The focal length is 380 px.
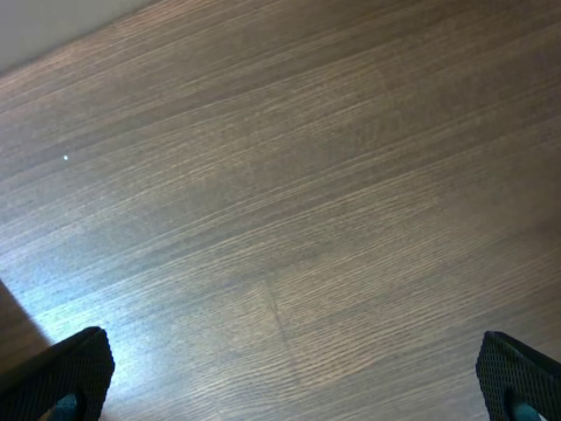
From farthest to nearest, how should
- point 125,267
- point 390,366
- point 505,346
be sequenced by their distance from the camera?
1. point 125,267
2. point 390,366
3. point 505,346

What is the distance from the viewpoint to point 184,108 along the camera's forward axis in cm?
35.6

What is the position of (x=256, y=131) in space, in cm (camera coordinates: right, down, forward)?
(-2.1, -7.2, 34.7)

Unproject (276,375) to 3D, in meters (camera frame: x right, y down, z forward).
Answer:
(-0.003, 0.140, 0.322)

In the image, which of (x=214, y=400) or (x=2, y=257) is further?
(x=2, y=257)

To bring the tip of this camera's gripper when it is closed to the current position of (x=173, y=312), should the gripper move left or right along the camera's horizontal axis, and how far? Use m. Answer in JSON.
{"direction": "left", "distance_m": 0.097}

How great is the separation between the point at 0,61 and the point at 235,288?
307 millimetres

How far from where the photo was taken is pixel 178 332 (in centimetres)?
33.5

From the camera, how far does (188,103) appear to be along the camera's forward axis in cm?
35.6

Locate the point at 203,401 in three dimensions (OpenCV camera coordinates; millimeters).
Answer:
(-65, 164, 326)

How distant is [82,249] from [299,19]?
0.962 feet

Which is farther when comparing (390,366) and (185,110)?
(185,110)

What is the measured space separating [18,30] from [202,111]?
17.4cm

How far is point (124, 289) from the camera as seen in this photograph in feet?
1.128

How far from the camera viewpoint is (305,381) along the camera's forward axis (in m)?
0.319

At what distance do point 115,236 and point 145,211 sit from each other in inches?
1.42

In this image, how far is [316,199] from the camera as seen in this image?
0.335 m

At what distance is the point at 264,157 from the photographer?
0.343 m

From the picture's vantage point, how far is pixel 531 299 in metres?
0.306

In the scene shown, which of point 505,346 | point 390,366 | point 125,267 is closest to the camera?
point 505,346

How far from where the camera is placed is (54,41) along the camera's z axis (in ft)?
1.204

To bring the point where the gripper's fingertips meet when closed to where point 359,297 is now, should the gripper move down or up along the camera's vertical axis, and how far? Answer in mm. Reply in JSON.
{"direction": "down", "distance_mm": 40}

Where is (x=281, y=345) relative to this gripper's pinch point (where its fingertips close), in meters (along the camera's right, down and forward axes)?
(-0.003, 0.081, 0.229)

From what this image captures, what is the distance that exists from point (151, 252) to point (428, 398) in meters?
0.268

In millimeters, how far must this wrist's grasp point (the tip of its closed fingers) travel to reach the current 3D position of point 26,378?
56

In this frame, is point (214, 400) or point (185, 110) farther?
point (185, 110)

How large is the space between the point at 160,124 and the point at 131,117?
3.0cm
